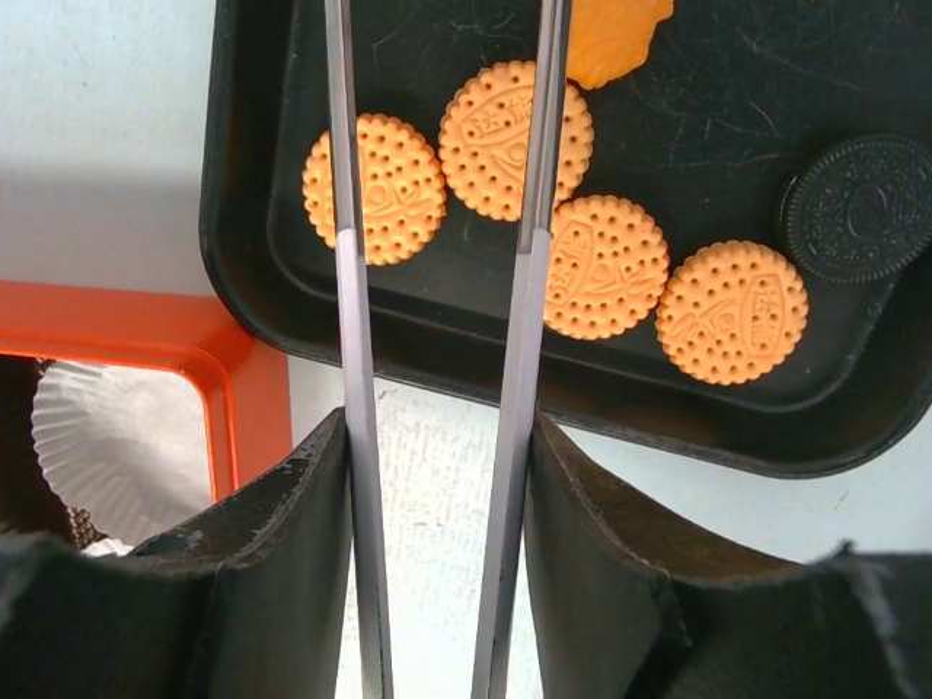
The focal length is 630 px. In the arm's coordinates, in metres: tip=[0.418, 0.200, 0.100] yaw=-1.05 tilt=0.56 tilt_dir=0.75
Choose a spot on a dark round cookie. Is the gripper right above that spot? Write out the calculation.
Dark round cookie: pixel (864, 203)
Where the gripper would land: (474, 319)
Gap right in the image ≈ 0.118 m
Gap up in the image ≈ 0.044 m
Image right, in the arm's axes = (cos(yaw), sin(yaw)) = (cos(-1.05), sin(-1.05)) = (0.498, -0.867)
Image up, in the arm's axes = (-sin(yaw), cos(yaw)) = (0.867, 0.498)
Move = gap right × image right + gap up × image up = 0.118 × (0.498, -0.867) + 0.044 × (0.867, 0.498) = (0.097, -0.080) m
Target = tip + move = (0.418, 0.200) + (0.097, -0.080) = (0.515, 0.120) m
Distance to move = √(0.097² + (-0.080)²) = 0.126 m
Lined up (within 0.02 m)? 0.126 ≥ 0.02, so no
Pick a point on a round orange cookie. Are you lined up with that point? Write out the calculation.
Round orange cookie: pixel (734, 306)
Where the gripper would land: (474, 319)
Gap right in the image ≈ 0.086 m
Gap up in the image ≈ 0.011 m
Image right, in the arm's axes = (cos(yaw), sin(yaw)) = (cos(-1.05), sin(-1.05)) = (0.498, -0.867)
Image up, in the arm's axes = (-sin(yaw), cos(yaw)) = (0.867, 0.498)
Move = gap right × image right + gap up × image up = 0.086 × (0.498, -0.867) + 0.011 × (0.867, 0.498) = (0.052, -0.069) m
Target = tip + move = (0.418, 0.200) + (0.052, -0.069) = (0.470, 0.131) m
Distance to move = √(0.052² + (-0.069)²) = 0.086 m
Lined up (within 0.02 m)? 0.086 ≥ 0.02, so no
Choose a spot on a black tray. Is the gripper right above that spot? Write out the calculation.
Black tray: pixel (769, 79)
Where the gripper would land: (474, 319)
Gap right in the image ≈ 0.089 m
Gap up in the image ≈ 0.079 m
Image right, in the arm's axes = (cos(yaw), sin(yaw)) = (cos(-1.05), sin(-1.05)) = (0.498, -0.867)
Image up, in the arm's axes = (-sin(yaw), cos(yaw)) = (0.867, 0.498)
Move = gap right × image right + gap up × image up = 0.089 × (0.498, -0.867) + 0.079 × (0.867, 0.498) = (0.113, -0.038) m
Target = tip + move = (0.418, 0.200) + (0.113, -0.038) = (0.531, 0.162) m
Distance to move = √(0.113² + (-0.038)²) = 0.119 m
Lined up (within 0.02 m)? 0.119 ≥ 0.02, so no
